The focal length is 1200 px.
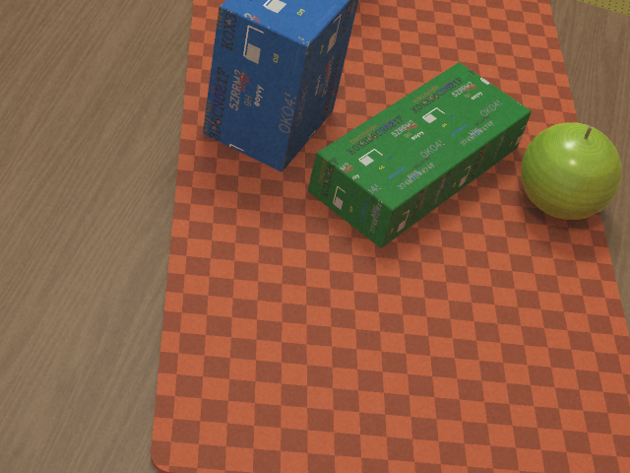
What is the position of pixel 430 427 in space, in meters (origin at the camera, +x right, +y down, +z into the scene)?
(0.070, 0.115, 0.726)

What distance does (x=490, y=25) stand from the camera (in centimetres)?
101.5

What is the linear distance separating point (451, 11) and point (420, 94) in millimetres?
172

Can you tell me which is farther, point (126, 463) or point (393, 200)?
point (393, 200)

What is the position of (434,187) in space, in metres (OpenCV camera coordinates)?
(0.082, -0.034, 0.825)

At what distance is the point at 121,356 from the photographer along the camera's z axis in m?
0.727

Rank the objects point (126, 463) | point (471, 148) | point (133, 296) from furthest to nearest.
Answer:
point (471, 148) > point (133, 296) > point (126, 463)

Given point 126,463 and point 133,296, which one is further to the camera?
point 133,296

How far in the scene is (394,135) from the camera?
0.841m

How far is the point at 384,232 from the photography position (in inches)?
31.78

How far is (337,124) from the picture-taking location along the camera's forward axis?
89.8 cm

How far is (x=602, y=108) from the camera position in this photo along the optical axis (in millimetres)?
968

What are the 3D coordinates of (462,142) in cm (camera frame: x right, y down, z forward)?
(10.4, -6.6, 84.8)

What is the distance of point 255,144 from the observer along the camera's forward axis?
0.847 meters

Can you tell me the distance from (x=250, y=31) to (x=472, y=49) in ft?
0.877

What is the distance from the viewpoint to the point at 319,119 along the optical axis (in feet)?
2.891

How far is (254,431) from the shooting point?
27.68 inches

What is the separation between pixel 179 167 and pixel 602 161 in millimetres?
293

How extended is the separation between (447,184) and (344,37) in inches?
4.96

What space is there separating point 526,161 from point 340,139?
0.133 metres

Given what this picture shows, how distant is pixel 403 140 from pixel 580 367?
0.197m

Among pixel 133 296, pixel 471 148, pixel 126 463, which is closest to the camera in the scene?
pixel 126 463
